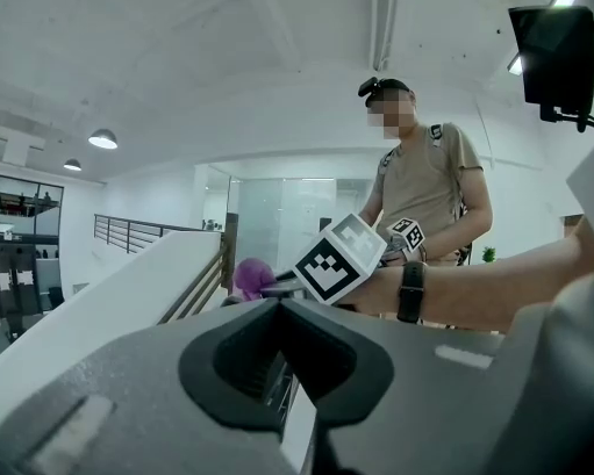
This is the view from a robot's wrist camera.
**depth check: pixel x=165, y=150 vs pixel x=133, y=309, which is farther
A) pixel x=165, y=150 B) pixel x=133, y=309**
A) pixel x=165, y=150

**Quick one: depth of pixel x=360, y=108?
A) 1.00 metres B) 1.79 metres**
B) 1.79 metres

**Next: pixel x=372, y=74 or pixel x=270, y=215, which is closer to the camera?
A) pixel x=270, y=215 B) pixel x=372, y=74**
B) pixel x=372, y=74

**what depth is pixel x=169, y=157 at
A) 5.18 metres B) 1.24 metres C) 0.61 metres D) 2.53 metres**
D) 2.53 metres

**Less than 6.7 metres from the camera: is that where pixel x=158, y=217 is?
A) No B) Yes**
B) Yes

